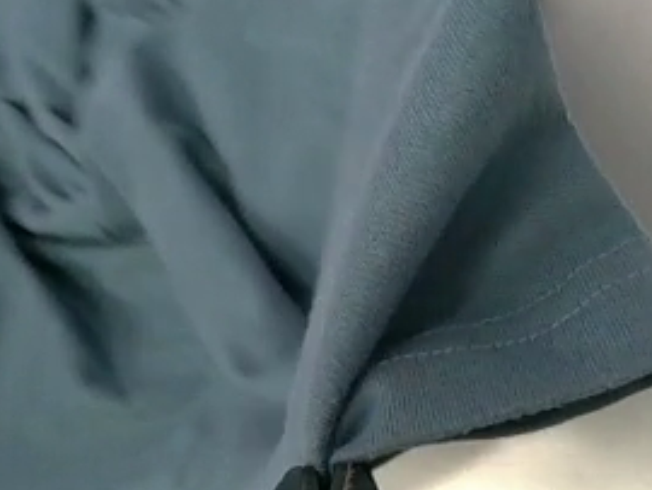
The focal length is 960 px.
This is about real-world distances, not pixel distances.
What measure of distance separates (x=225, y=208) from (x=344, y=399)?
23.9 cm

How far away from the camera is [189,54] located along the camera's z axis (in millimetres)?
399

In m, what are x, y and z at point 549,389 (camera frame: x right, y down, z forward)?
(0.038, 0.025, 0.160)

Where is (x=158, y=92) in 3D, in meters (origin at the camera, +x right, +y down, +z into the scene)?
(-0.070, -0.063, 0.414)

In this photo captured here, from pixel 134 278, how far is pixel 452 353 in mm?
325

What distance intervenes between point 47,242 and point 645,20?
1.072 feet

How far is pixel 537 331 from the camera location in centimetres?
17.0

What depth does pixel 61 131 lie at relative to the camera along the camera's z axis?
0.487 meters

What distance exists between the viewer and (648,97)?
29.9 centimetres

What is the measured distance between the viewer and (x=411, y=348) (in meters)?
0.163

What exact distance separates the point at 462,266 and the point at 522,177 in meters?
0.023

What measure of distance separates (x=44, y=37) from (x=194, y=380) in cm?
19.5

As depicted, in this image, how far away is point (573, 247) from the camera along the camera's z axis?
18.3cm

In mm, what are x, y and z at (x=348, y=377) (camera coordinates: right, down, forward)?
(4, 22, 156)

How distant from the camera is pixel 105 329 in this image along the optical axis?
48.1 cm

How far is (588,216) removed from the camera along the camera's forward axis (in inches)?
7.33

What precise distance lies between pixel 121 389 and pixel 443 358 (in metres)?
0.333

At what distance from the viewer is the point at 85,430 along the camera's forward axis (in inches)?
18.65
